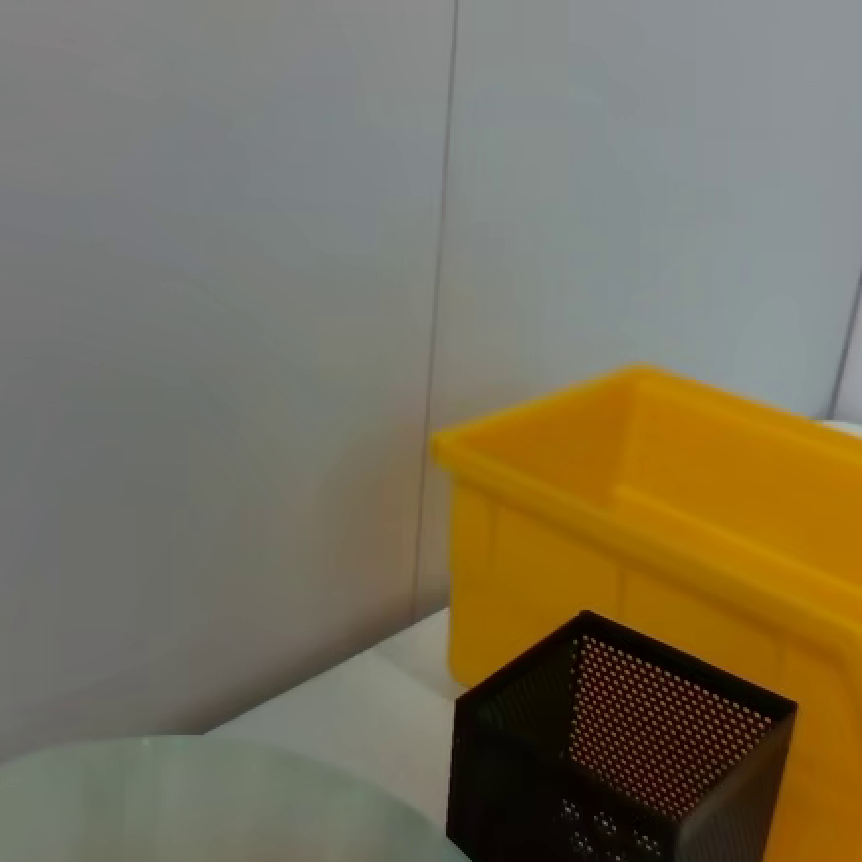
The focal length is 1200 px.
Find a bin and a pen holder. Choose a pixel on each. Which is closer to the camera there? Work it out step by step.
Bin: at (710, 595), depth ≈ 40.9 cm
Pen holder: at (613, 793), depth ≈ 31.5 cm
Comparison: 31.5 < 40.9
Closer: pen holder
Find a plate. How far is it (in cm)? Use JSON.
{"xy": [78, 853], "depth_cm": 39.8}
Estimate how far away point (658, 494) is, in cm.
56.4
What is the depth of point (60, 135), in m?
0.38
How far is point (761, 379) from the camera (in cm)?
75.6
